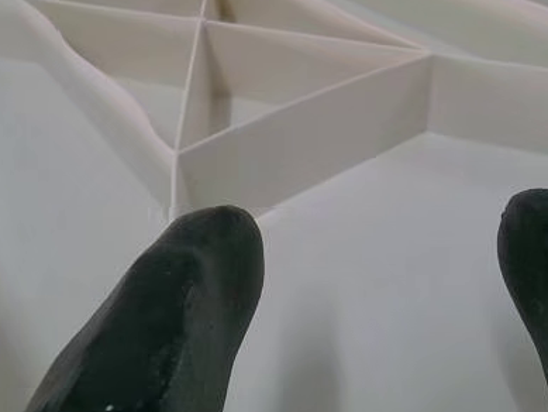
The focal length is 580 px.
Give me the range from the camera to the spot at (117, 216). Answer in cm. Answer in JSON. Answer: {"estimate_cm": 17.9}
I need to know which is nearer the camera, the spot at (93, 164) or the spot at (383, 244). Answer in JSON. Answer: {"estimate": "spot at (383, 244)"}
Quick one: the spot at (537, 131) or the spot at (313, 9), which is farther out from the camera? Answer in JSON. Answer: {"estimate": "spot at (313, 9)"}
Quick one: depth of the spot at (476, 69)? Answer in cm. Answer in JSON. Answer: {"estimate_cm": 20.3}
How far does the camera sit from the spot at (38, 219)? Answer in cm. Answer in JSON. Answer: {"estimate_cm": 18.2}
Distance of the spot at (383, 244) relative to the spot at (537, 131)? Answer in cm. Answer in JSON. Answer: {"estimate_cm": 7.9}
